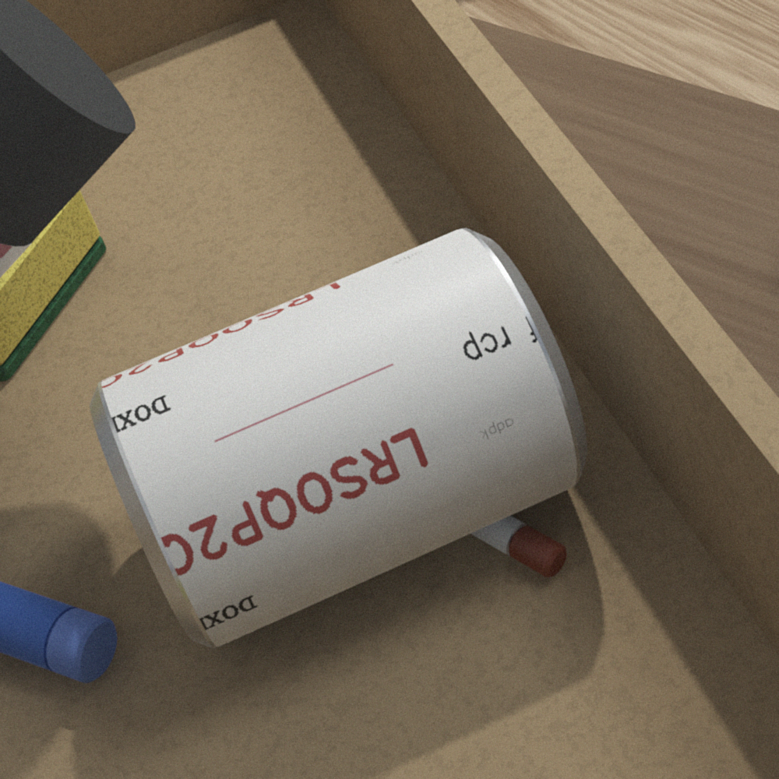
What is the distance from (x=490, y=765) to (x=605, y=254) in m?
0.13

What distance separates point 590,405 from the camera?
16.40 inches

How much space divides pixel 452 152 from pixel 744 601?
178 millimetres

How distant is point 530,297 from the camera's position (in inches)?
13.89

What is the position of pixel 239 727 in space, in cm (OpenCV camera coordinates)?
(-3.8, 8.6, 37.1)

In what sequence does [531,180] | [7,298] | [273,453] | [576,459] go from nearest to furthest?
[273,453] < [576,459] < [531,180] < [7,298]

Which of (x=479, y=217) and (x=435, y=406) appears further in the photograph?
(x=479, y=217)

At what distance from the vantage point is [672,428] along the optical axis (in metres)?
0.36

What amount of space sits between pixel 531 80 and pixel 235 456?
9.25 inches

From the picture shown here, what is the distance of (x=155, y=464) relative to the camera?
1.109 feet

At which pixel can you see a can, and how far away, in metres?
(340, 435), 0.341 metres

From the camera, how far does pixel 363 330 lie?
0.35 m

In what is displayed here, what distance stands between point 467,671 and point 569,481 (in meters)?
0.06

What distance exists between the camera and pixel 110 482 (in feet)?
1.41

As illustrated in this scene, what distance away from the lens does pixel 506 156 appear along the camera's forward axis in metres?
0.41

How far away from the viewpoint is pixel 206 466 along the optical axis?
0.34m

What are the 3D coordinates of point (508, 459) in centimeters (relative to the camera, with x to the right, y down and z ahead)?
(2.9, 1.7, 35.2)

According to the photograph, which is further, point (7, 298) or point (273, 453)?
point (7, 298)
